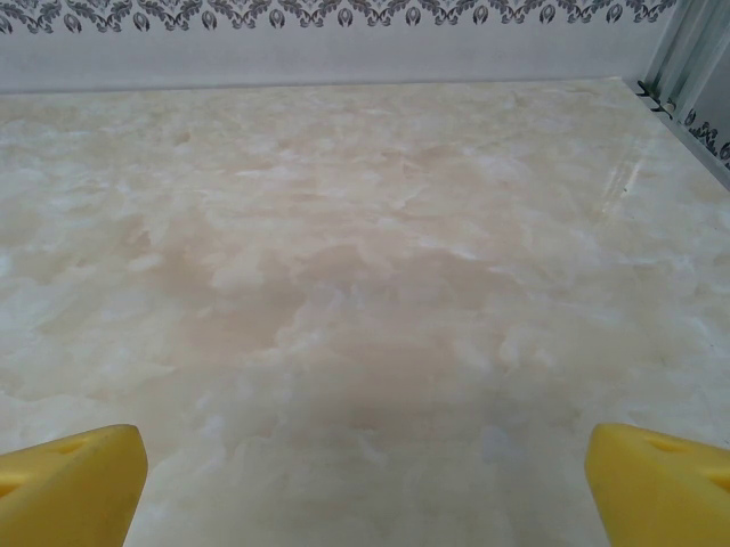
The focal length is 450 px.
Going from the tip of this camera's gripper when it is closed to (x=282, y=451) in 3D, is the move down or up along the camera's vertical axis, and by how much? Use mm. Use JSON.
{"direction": "down", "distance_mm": 33}

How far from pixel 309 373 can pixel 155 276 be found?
10.6cm

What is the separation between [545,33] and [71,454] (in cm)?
47.0

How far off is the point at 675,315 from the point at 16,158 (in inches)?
16.88

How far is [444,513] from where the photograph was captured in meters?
0.160

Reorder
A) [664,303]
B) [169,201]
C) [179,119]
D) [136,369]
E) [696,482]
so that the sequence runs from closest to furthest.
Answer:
[696,482] < [136,369] < [664,303] < [169,201] < [179,119]

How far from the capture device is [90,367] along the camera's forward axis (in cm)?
20.2

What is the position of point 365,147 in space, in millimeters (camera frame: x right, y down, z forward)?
(0, -95, 325)

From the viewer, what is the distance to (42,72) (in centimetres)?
41.3

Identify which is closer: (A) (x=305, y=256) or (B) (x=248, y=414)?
(B) (x=248, y=414)

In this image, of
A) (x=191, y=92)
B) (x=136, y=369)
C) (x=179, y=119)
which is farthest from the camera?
(x=191, y=92)

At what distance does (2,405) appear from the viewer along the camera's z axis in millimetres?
190

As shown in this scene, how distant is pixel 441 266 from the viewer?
244mm

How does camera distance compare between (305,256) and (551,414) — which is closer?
(551,414)

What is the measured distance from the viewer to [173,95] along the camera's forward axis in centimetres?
38.4

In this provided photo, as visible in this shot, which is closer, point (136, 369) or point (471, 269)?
point (136, 369)

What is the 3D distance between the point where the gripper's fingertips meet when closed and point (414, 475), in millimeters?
87

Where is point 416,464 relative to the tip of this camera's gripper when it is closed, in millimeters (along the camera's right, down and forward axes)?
(19, 36, 79)

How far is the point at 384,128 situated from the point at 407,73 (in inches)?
4.67

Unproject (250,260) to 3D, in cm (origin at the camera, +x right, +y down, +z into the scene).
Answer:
(-6.3, -1.0, 24.7)

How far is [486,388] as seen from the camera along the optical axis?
19.4 cm

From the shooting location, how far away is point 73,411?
7.38 inches

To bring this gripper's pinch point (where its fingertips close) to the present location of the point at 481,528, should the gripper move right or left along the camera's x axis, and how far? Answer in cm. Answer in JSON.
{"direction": "right", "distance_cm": 4.0}

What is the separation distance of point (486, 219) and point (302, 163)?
13.1cm

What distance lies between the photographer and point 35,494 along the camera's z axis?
66mm

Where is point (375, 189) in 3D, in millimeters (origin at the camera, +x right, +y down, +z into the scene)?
(7, -57, 290)

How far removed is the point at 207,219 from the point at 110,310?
7.7 cm
